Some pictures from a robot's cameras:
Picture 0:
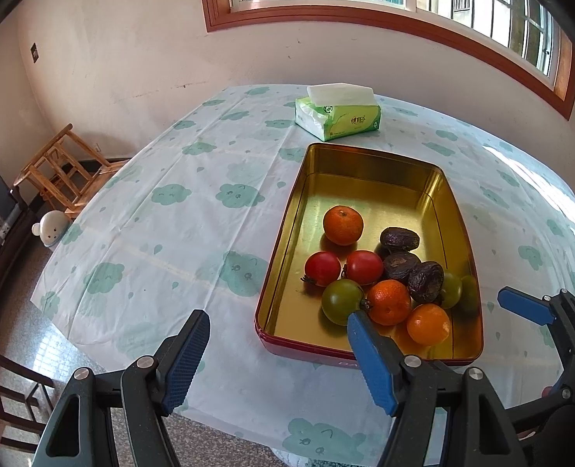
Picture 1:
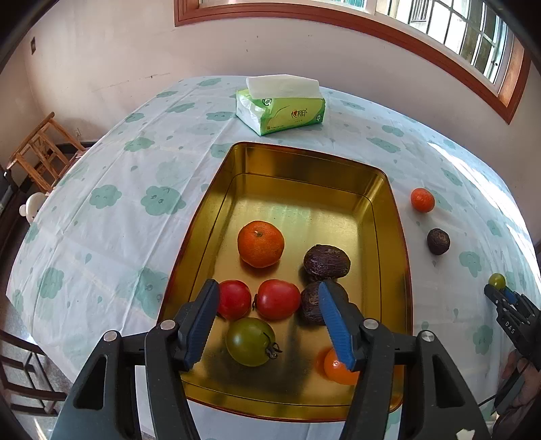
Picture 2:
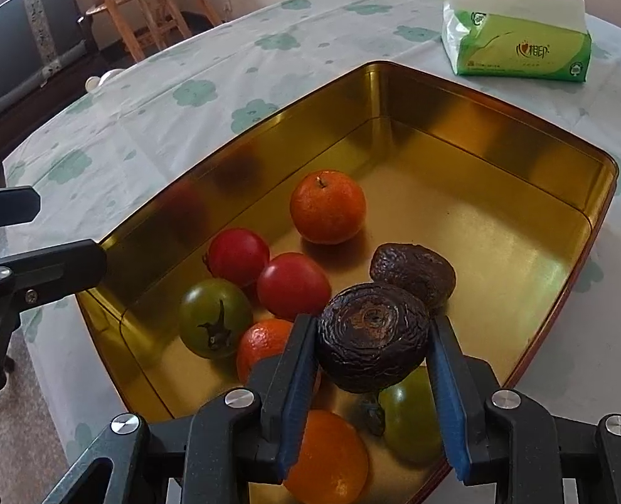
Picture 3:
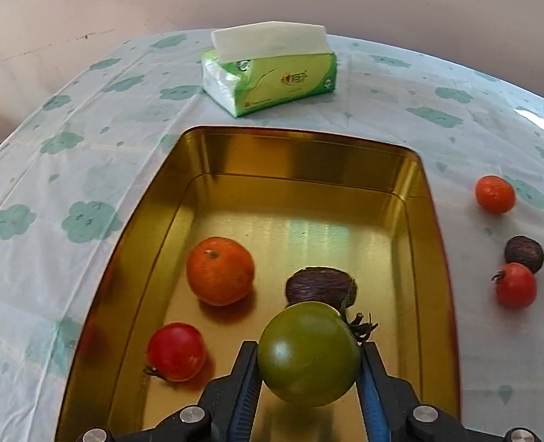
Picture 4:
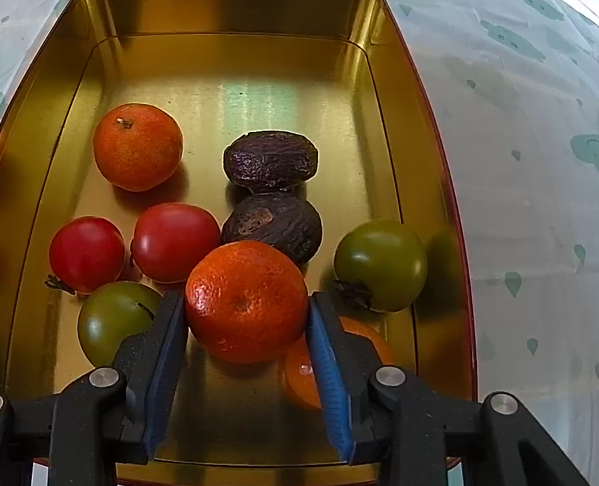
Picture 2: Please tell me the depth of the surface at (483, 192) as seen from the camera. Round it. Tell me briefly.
It's about 8 in away.
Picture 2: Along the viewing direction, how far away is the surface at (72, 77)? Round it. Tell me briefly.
I'd say 64 in.
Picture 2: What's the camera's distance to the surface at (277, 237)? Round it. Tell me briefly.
Looks like 9 in.
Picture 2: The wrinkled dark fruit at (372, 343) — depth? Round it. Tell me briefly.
Roughly 4 in from the viewpoint.
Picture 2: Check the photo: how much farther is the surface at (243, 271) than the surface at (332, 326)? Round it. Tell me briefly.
It's 3 in farther away.
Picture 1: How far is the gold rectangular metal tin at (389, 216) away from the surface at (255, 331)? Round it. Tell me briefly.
approx 6 in
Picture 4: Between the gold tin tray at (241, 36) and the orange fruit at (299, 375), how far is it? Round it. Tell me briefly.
Best guess: 8 in.
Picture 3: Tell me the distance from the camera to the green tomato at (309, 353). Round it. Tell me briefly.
Around 4 in.
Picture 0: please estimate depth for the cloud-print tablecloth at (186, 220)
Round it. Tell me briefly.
Maybe 11 in.
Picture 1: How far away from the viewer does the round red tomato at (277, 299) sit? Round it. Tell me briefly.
6 in.
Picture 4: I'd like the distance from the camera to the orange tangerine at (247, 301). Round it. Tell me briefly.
Maybe 4 in.
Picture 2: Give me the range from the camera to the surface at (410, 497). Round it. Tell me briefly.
Close to 5 in.
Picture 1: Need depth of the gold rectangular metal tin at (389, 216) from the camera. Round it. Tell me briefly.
7 in from the camera.
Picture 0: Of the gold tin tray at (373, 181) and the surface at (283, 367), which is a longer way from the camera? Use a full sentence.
The gold tin tray at (373, 181) is the more distant one.
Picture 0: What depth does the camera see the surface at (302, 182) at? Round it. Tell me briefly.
It's 11 in away.
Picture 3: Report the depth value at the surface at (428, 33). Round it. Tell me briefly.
Maybe 26 in.
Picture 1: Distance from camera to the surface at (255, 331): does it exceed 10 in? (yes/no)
no
